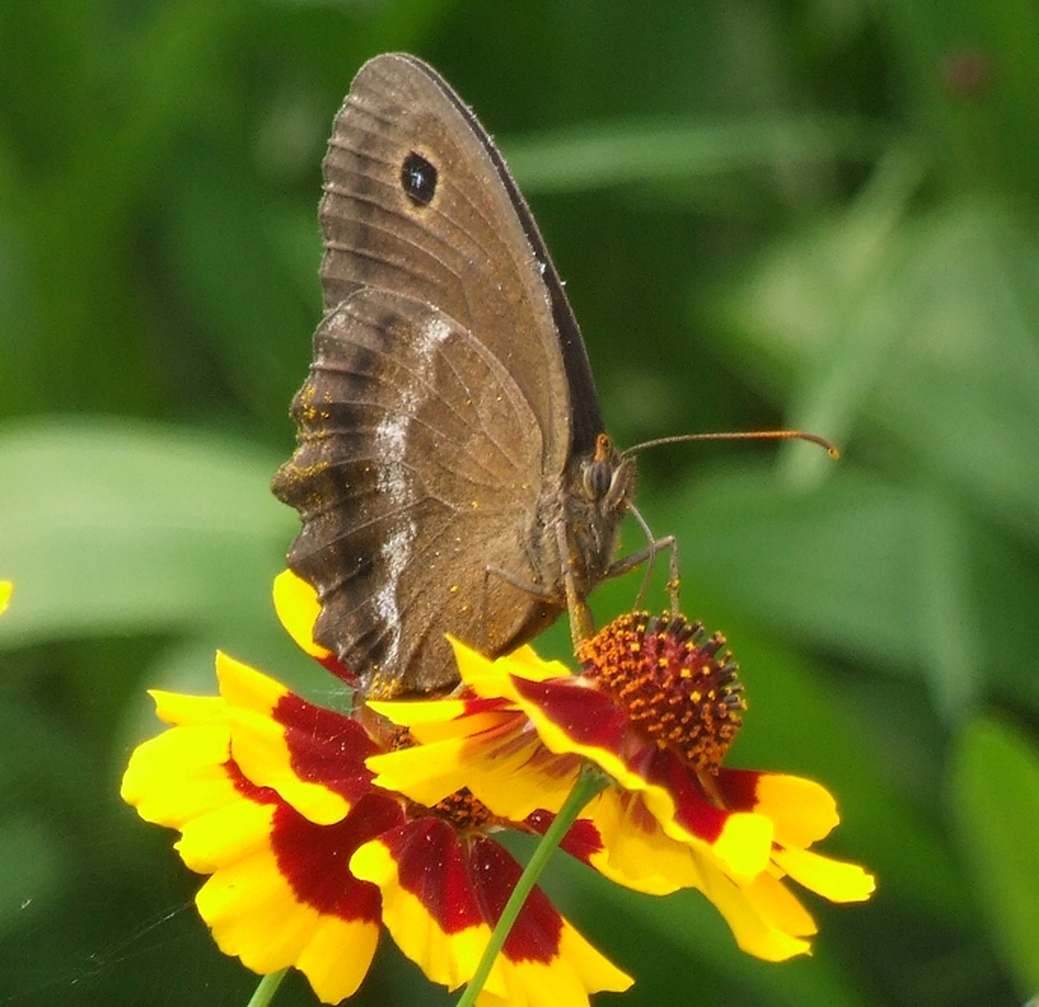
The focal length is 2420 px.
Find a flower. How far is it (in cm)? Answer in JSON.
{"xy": [649, 764], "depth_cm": 14.9}
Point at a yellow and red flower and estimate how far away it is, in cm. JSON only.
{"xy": [345, 845], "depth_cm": 15.0}
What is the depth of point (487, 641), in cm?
16.4
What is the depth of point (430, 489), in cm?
17.2
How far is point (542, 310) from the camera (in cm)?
16.5
